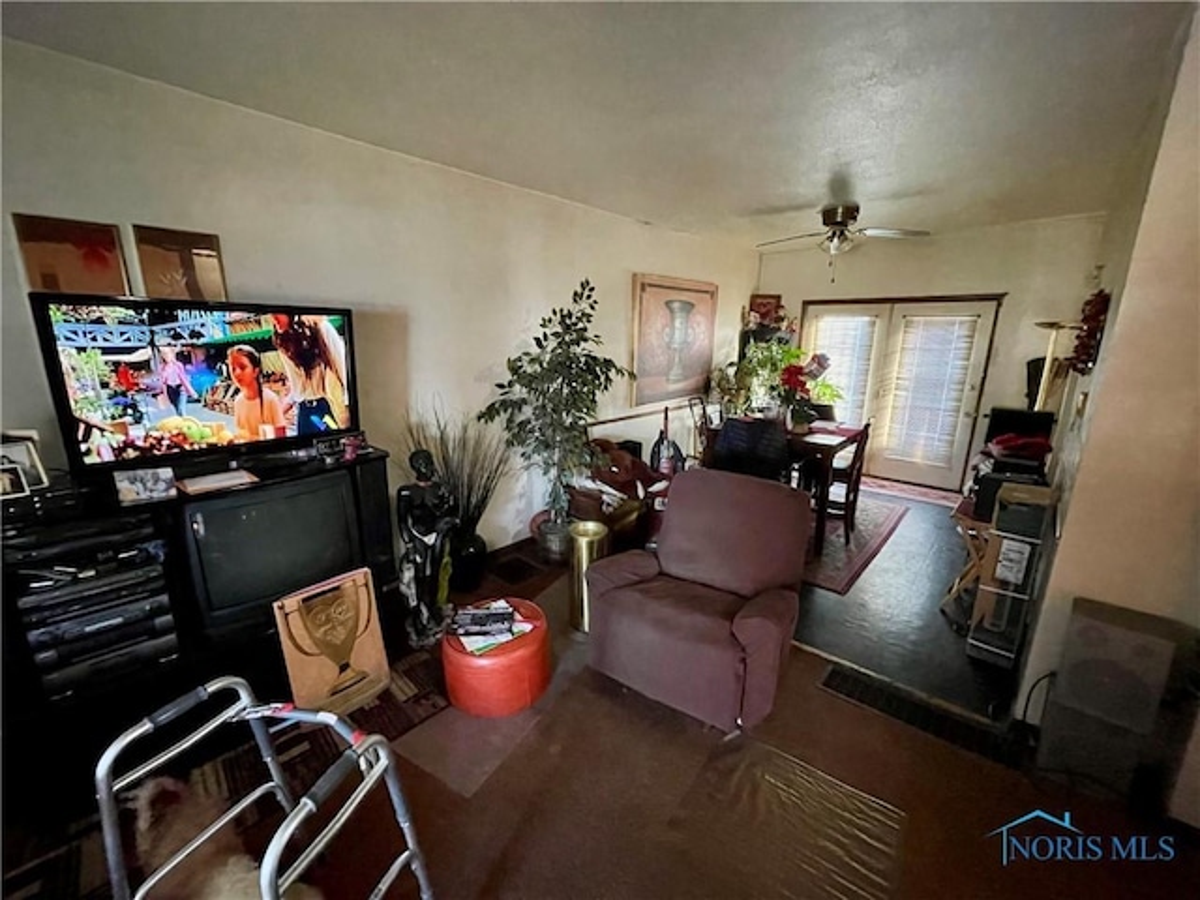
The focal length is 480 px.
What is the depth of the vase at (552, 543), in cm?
336.1
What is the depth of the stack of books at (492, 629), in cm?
204.7
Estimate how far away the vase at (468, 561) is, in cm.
291.4
